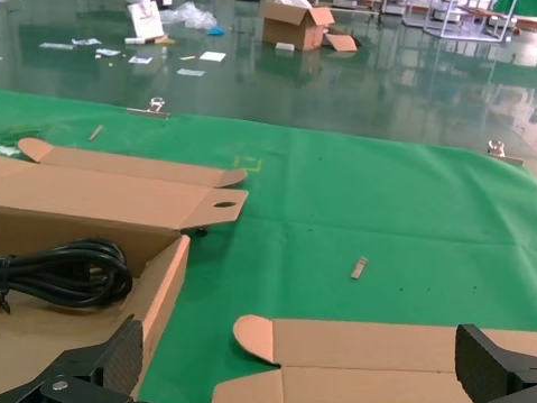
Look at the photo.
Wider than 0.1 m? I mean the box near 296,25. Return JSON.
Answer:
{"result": true}
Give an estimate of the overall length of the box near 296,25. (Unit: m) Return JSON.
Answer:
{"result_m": 0.57}
